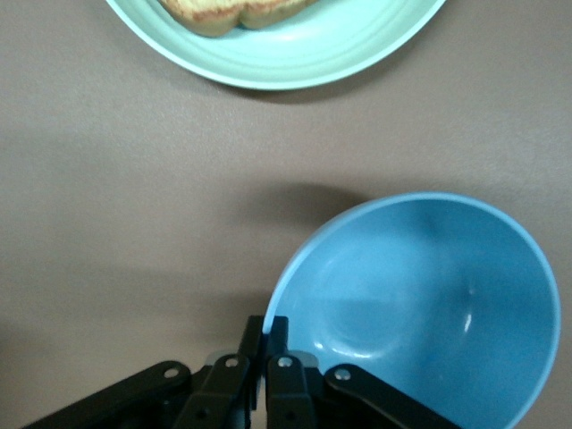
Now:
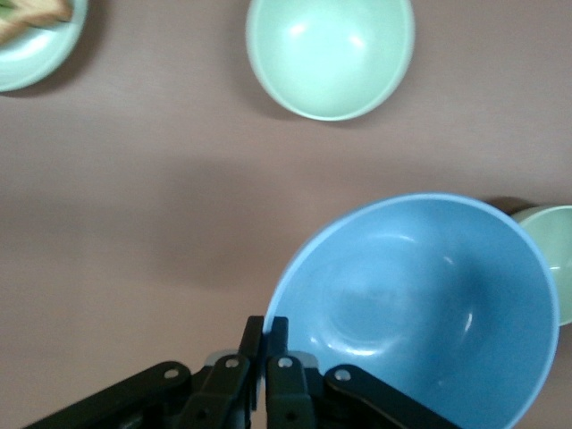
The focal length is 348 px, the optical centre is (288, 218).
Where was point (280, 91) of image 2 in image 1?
out of view
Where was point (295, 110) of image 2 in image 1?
out of view
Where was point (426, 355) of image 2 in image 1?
moved
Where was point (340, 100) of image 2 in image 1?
out of view
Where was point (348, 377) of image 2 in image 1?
on the gripper
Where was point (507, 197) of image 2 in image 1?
out of view
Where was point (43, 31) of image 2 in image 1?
out of view
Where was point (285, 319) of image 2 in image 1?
on the gripper
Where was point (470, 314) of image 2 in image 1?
moved
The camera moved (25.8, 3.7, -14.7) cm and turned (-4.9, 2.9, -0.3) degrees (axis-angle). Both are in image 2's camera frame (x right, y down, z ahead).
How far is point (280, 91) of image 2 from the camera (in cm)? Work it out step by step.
Same point in image 1: out of view, so can't triangulate
Depth ≈ 30.4 cm
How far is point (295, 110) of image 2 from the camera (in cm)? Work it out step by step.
Same point in image 1: out of view, so can't triangulate
Depth ≈ 29.5 cm
